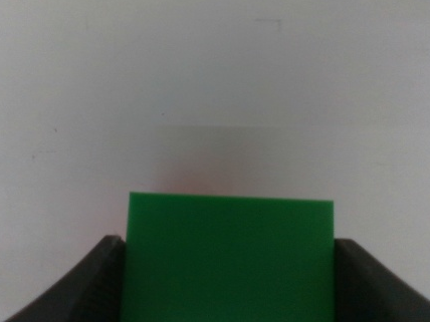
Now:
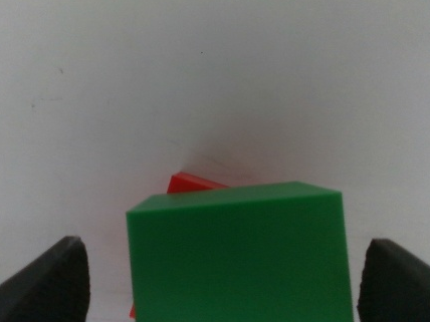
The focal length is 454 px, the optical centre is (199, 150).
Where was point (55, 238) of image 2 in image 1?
[48, 261]
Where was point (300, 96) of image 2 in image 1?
[239, 146]
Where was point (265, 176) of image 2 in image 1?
hidden
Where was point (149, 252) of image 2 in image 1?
moved
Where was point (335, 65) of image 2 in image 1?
[265, 122]
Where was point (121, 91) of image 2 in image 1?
[100, 145]
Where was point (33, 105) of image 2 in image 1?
[33, 156]
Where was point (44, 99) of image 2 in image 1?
[42, 152]
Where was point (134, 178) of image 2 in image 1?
[110, 212]
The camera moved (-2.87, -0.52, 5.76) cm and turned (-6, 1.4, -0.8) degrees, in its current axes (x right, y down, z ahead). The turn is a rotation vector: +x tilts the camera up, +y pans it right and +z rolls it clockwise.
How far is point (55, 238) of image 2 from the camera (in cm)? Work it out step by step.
Same point in image 1: (48, 261)
Lens distortion: small
With the camera's turn undone = (48, 261) rotated by (6, -1.4, 0.8) degrees = (37, 210)
Parallax in y = 210 - 238 = -28 px
Pixels from centre = 210 - 150 = 60 px
Depth = (focal length × move down - pixels from centre × move ahead) / parallax = (454 × (-0.52) - 60 × 5.76) / (-28) = (-236.08 - 345.6) / (-28) = -581.68 / (-28) = 20.8 cm
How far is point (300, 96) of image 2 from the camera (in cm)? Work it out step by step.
Same point in image 1: (239, 146)
Lens distortion: small
With the camera's turn undone = (239, 146) rotated by (6, -1.4, 0.8) degrees = (228, 99)
Parallax in x = 228 - 300 = -72 px
Pixels from centre = 228 - 199 = 29 px
Depth = (focal length × move right - pixels from centre × move ahead) / parallax = (454 × (-2.87) - 29 × 5.76) / (-72) = (-1302.98 - 167.04) / (-72) = -1470.02 / (-72) = 20.4 cm
